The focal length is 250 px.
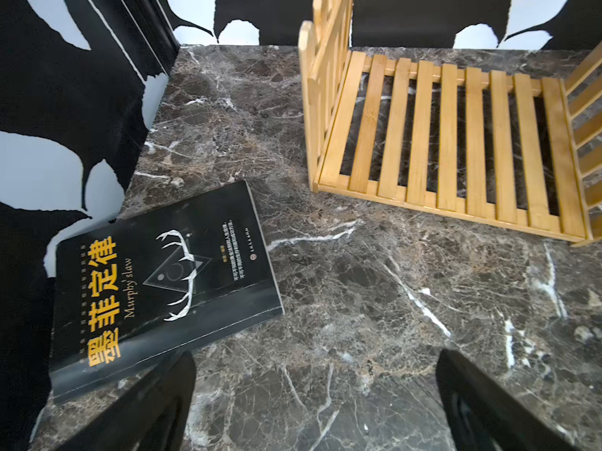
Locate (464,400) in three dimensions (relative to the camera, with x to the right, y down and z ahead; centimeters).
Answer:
(5.2, 5.2, 7.9)

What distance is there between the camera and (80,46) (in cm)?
30.3

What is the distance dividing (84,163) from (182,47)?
0.769 feet

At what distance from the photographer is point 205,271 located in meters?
0.263

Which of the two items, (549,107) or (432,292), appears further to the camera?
(549,107)

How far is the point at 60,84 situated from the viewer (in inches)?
11.24

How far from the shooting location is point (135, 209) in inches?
12.31

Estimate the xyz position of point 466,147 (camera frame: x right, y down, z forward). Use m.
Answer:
(0.198, -0.087, 0.290)

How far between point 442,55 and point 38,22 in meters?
0.494

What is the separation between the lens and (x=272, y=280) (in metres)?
0.252

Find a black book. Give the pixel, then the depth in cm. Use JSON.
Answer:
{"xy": [162, 289], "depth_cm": 26.0}

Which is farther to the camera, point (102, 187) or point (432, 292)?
point (102, 187)

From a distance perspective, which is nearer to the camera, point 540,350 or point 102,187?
point 540,350

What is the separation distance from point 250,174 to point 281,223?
75mm

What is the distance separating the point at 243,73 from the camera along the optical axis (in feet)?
1.250

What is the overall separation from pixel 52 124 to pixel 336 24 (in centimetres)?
31.0

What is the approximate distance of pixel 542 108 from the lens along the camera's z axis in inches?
12.32

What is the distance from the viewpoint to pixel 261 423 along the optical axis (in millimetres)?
227

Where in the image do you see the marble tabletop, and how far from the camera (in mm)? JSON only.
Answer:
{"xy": [369, 293], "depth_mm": 256}
